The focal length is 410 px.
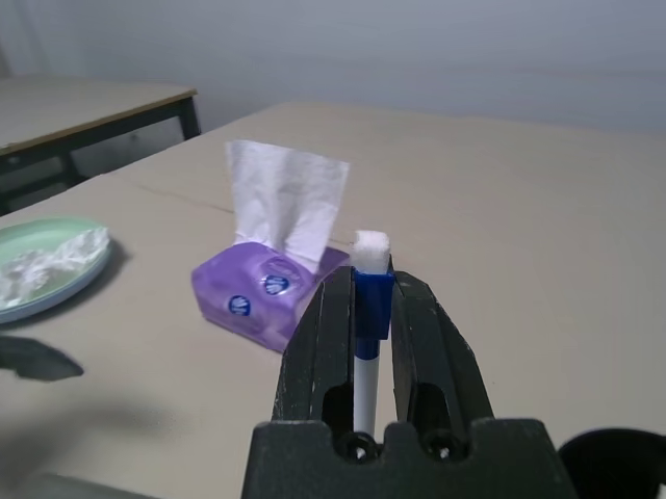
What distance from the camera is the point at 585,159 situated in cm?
70.6

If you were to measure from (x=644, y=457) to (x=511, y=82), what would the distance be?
1.269 meters

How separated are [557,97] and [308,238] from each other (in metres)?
1.140

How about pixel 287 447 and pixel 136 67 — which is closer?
pixel 287 447

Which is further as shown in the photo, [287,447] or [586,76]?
[586,76]

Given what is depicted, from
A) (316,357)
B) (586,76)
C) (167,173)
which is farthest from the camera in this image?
(586,76)

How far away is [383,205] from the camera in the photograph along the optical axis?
23.68 inches

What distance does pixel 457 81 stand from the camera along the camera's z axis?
1.296 meters

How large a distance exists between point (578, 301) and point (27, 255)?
590 mm

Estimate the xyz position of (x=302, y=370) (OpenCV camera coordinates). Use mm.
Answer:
(-5, 25, 84)

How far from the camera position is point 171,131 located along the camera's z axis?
2127mm

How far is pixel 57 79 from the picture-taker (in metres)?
1.678

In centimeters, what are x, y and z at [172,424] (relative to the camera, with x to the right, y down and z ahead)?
(-12.1, 13.8, 31.5)

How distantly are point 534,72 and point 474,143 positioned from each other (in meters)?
0.569

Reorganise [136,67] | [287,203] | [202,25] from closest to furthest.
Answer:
[287,203] < [202,25] < [136,67]

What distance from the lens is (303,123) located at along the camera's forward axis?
982 mm

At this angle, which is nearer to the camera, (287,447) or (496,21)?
(287,447)

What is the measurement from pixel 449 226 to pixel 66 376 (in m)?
0.448

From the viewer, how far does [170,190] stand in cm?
68.8

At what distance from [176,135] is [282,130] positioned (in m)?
1.430

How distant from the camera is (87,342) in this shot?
15.58 inches

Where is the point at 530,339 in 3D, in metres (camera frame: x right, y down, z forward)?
(0.182, 0.084, 0.369)

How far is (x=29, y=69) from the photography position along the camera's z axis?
253.3 cm
